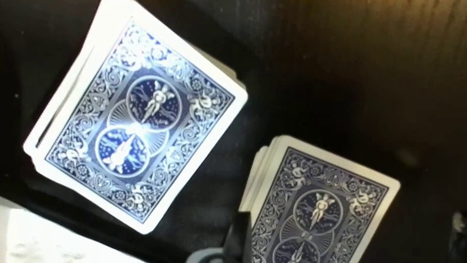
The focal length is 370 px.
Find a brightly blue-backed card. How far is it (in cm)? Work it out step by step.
Location: (144, 119)
Edges: (90, 200), (188, 44)
Apparent size = sqrt((188 - 90)^2 + (200 - 44)^2) = 184 px
Actual size ≈ 9.0 cm
Depth = focal length * actual size / apparent size = 370 * 9.0 / 184 = 18.1 cm
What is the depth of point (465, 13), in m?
0.159
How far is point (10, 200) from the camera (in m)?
0.193
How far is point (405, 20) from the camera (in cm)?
16.1
